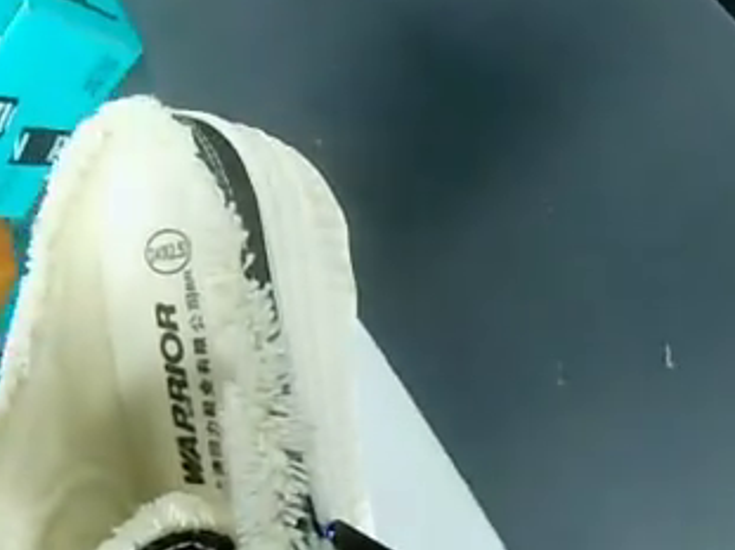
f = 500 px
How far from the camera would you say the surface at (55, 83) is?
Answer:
16.5 in or so.
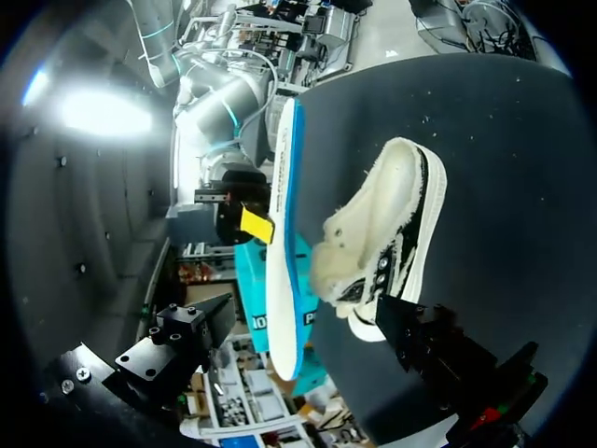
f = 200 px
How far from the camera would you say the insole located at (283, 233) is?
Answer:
5.2 in or so.
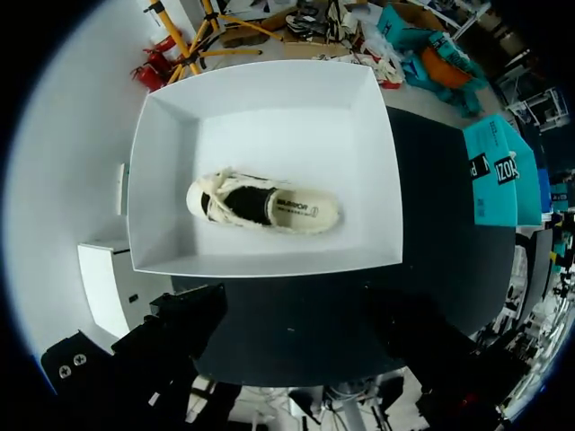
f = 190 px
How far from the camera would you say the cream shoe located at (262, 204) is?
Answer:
10.4 in or so.
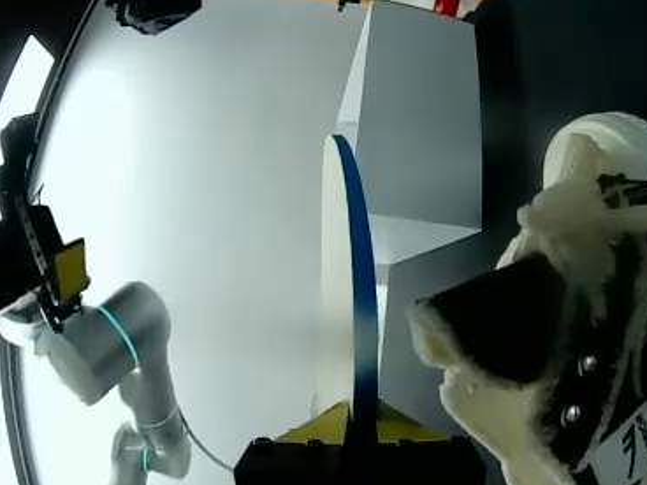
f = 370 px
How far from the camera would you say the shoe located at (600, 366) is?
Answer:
3.9 in or so.
